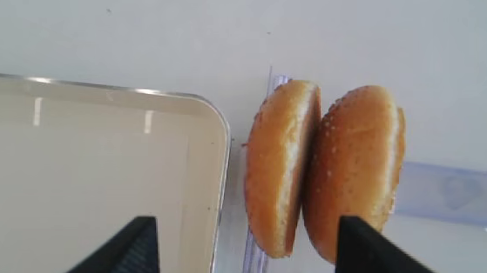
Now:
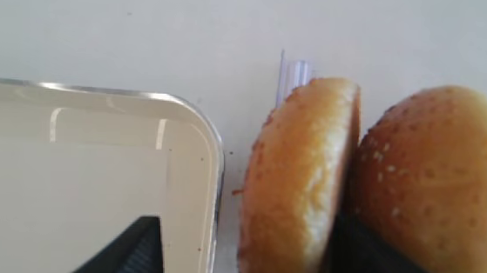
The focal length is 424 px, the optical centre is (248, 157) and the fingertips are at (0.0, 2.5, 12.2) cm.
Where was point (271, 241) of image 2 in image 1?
[265, 162]
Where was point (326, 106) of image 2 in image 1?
[297, 90]
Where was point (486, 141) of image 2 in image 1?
[381, 109]
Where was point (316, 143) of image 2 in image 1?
[292, 107]
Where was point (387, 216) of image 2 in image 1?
[330, 153]
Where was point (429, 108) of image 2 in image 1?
[355, 95]
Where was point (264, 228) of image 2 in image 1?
[261, 156]
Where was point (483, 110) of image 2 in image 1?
[381, 95]
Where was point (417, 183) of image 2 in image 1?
[345, 132]
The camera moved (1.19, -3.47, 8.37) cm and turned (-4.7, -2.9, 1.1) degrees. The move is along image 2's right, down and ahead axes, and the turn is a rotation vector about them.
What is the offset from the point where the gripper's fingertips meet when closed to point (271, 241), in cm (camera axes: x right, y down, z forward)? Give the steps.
Match in image 1: (265, 162)
Lens distortion: small
Without the rotation = (265, 162) rotated by (4.7, 2.9, -1.1) degrees = (286, 127)
Disparity in y = 127 − 241 = -114 px
Pixels from centre = 127 − 157 = -30 px
Depth = (focal length × move down − pixels from centre × move ahead) / disparity = (424 × (-3.47) − (-30) × 8.37) / (-114) = (-1471.28 − (-251.1)) / (-114) = -1220.18 / (-114) = 10.7 cm
Right of the camera = (x − centre x) × depth / focal length = (271 − 248) × 10.7 / 424 = 0.6 cm
Down from the camera = (y − centre y) × depth / focal length = (241 − 157) × 10.7 / 424 = 2.1 cm
Offset = (right, down, depth) − fingertips = (0.6, 2.1, 10.7) − (0.0, 2.5, 12.2) = (0.6, -0.4, -1.5) cm
Is that point where the fingertips would close? yes
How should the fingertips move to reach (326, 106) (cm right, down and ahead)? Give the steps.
Match in image 1: (297, 90)
Lens distortion: small
Without the rotation = (297, 90) rotated by (4.7, 2.9, -1.1) degrees = (318, 52)
Disparity in y = 52 − 106 = -54 px
Pixels from centre = 52 − 157 = -105 px
Depth = (focal length × move down − pixels from centre × move ahead) / disparity = (424 × (-3.47) − (-105) × 8.37) / (-54) = (-1471.28 − (-878.85)) / (-54) = -592.43 / (-54) = 11.0 cm
Right of the camera = (x − centre x) × depth / focal length = (326 − 248) × 11.0 / 424 = 2.0 cm
Down from the camera = (y − centre y) × depth / focal length = (106 − 157) × 11.0 / 424 = -1.3 cm
Offset = (right, down, depth) − fingertips = (2.0, -1.3, 11.0) − (0.0, 2.5, 12.2) = (2.0, -3.8, -1.2) cm
Is that point where the fingertips would close? no
